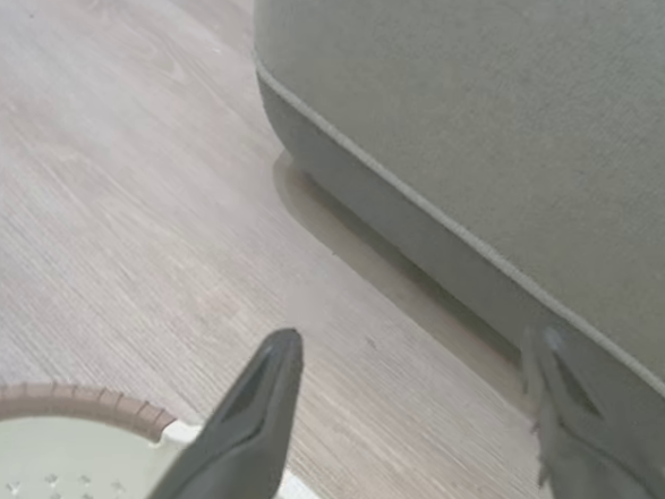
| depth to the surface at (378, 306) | 0.509 m |
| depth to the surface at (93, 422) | 0.227 m |
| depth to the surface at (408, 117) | 0.407 m |
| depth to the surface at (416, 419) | 0.432 m |
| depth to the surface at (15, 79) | 0.600 m |
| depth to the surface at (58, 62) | 0.642 m |
